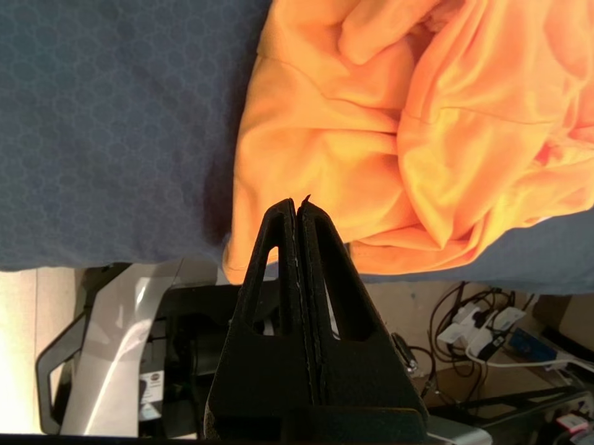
Please verify whether the lens is less than 5 inches from the spot at (417, 232).
No
Please verify whether the lens is less than 20 inches from the spot at (443, 388).
No
Please verify whether the lens is less than 3.7 inches from the spot at (86, 144).
No
Please verify whether the lens is less than 10 inches from the spot at (565, 233).
No
Please verify whether the lens is less than 23 inches from the spot at (461, 310).
No
Please verify whether the lens is less than 25 inches from the spot at (564, 328).
No
Next, the distance between the spot at (86, 144) and the spot at (461, 310). Use inches. Digits only.
49.2
